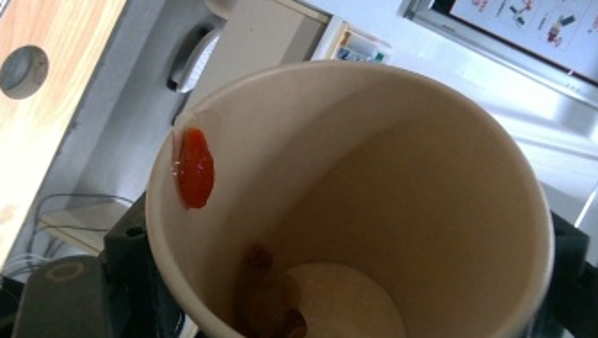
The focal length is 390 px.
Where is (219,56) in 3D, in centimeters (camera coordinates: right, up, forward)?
(-30.3, 43.2, 146.6)

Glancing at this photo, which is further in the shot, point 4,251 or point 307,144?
point 4,251

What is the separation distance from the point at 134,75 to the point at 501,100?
1477 mm

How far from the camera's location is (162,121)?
2.108 m

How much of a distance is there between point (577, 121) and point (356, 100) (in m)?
1.677

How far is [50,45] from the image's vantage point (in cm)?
33.9

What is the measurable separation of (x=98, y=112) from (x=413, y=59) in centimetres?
124.5

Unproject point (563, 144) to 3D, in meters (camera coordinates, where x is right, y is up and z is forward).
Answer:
(1.089, 0.099, 1.601)

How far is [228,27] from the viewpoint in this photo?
1.467 meters

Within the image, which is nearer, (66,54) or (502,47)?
(66,54)

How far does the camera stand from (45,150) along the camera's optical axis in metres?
0.399

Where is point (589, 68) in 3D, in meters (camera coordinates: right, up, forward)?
(1.060, 0.367, 1.412)

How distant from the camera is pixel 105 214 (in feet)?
5.914

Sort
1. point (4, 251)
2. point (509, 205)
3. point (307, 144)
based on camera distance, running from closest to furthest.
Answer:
point (509, 205)
point (307, 144)
point (4, 251)

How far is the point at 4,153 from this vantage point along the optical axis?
34.9 centimetres

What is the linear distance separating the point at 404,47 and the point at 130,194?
5.382ft

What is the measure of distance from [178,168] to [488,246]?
0.067 m

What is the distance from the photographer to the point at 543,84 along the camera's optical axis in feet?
4.651

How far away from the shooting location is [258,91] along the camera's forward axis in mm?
91

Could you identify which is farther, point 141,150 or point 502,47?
point 141,150

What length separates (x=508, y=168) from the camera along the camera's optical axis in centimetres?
7.8

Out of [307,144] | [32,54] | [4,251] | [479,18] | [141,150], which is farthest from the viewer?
[141,150]
